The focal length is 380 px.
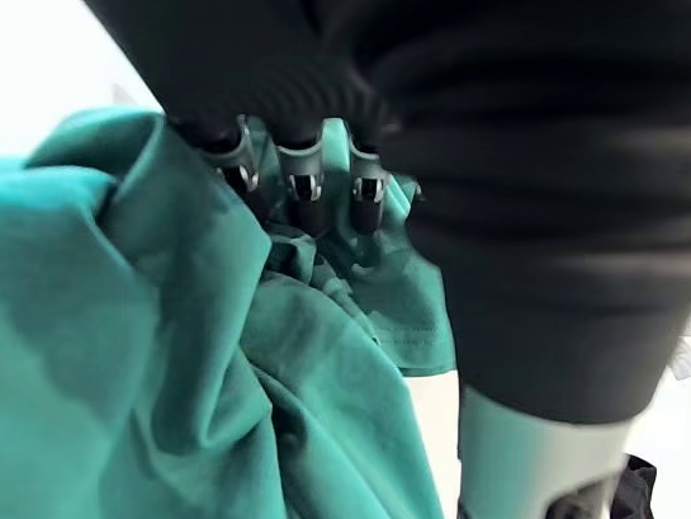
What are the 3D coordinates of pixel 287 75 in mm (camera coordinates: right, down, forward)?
(-11, -35, 75)

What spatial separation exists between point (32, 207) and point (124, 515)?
0.073m

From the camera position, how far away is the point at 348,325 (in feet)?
0.446

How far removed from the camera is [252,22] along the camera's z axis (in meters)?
0.063

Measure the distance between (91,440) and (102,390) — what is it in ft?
0.036

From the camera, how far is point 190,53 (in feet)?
0.238

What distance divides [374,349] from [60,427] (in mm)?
90

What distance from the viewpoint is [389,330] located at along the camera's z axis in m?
0.166

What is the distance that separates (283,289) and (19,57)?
0.099 m

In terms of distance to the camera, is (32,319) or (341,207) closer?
(32,319)

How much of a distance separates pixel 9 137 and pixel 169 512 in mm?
105

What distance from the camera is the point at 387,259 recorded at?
0.543ft

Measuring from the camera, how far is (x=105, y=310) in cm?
8.9

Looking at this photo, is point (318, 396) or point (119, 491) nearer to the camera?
point (119, 491)

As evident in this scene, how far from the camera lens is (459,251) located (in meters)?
0.054

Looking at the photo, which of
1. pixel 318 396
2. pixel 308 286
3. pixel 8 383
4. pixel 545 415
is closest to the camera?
pixel 545 415

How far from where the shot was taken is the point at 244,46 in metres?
0.069

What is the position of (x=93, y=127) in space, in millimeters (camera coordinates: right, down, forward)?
(-63, -33, 99)

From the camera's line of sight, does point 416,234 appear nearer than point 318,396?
Yes

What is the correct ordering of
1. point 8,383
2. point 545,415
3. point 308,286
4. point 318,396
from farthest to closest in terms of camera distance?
point 308,286
point 318,396
point 8,383
point 545,415

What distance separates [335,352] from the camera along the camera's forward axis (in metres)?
0.132

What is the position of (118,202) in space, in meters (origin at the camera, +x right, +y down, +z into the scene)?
(-0.056, -0.014, 0.096)
